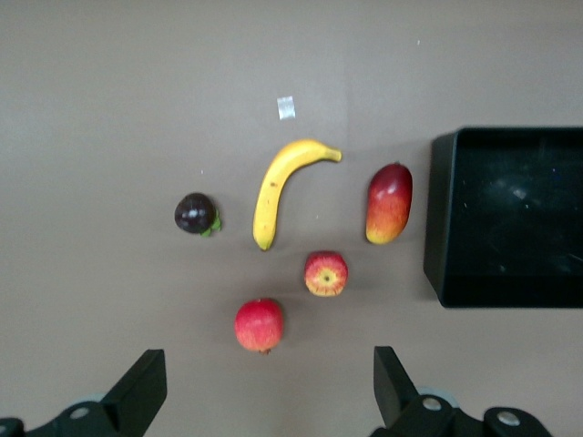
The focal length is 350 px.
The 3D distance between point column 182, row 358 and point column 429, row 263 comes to 44.1 cm.
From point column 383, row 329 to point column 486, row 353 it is 18.1 cm.
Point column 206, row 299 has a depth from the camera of 59.0 cm.
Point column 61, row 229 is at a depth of 57.6 cm.
